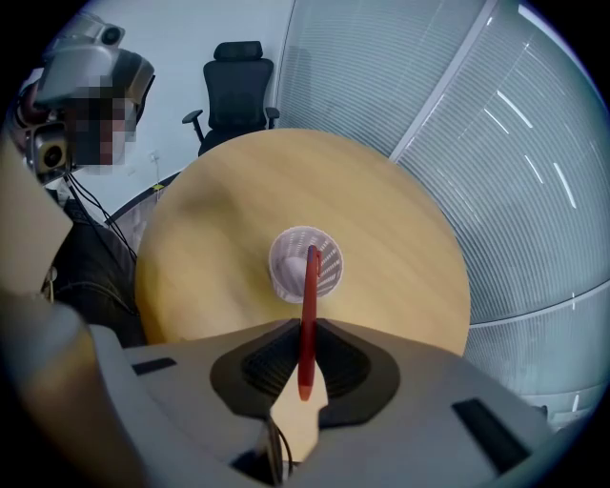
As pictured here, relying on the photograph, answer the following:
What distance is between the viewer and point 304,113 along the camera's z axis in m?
0.826

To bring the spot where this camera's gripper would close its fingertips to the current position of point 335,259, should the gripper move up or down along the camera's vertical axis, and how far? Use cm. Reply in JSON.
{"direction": "up", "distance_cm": 3.6}

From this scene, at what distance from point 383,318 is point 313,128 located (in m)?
1.145

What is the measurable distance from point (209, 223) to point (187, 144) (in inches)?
57.43

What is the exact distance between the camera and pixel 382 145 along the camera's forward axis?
23.48 inches

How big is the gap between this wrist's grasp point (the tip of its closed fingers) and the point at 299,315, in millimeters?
121

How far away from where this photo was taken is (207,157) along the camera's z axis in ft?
1.075

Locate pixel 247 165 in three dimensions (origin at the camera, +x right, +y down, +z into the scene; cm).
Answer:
(-15.1, -21.2, 33.9)

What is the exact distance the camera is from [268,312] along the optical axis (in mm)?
206

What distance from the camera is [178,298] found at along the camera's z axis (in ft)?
0.591

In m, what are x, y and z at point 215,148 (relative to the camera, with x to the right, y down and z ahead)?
(-0.272, -0.298, 0.353)

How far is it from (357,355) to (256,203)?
299 mm

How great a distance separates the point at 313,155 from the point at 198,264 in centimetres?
43.3

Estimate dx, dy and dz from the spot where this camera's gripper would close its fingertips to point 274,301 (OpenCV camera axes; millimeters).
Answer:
(-41, 35, 109)

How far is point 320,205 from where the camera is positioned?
0.324 meters

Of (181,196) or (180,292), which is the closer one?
(180,292)

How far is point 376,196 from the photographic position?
0.393 m

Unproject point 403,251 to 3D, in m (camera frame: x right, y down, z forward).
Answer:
(0.248, 0.014, 0.322)

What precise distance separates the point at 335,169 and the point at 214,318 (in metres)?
0.470

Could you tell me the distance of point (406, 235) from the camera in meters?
0.349

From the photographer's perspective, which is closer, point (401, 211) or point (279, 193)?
point (279, 193)

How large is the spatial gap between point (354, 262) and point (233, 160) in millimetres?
401

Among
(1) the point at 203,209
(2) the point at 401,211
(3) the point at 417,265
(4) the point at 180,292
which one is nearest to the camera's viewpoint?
(4) the point at 180,292

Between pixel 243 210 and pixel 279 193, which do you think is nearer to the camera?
pixel 243 210

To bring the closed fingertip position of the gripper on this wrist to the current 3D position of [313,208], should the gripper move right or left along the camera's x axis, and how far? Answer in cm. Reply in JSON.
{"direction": "right", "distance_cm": 2.6}

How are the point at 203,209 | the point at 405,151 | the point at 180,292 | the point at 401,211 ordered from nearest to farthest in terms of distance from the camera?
1. the point at 180,292
2. the point at 203,209
3. the point at 401,211
4. the point at 405,151

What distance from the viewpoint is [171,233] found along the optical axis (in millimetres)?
221
